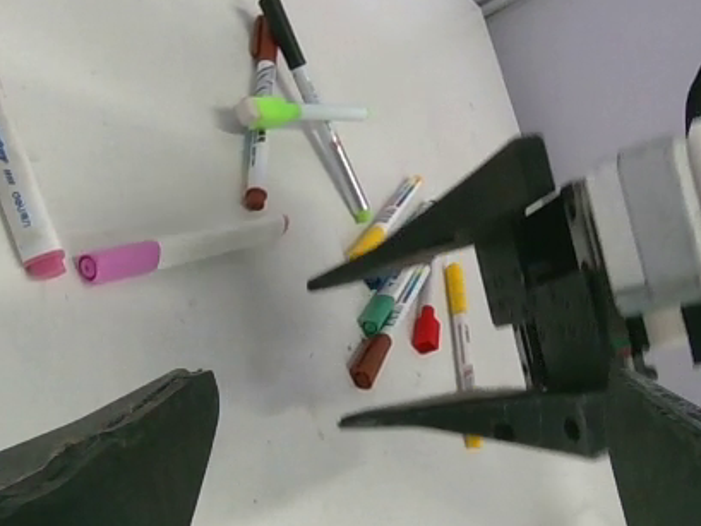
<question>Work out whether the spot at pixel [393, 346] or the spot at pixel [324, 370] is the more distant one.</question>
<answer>spot at pixel [393, 346]</answer>
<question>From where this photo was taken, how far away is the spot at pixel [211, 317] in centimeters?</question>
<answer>29</answer>
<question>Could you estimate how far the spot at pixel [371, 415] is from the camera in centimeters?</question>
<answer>27</answer>
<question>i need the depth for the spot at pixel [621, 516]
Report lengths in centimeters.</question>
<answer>67</answer>
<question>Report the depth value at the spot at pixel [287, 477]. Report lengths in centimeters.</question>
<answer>30</answer>
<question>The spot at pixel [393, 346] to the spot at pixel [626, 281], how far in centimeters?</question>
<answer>25</answer>
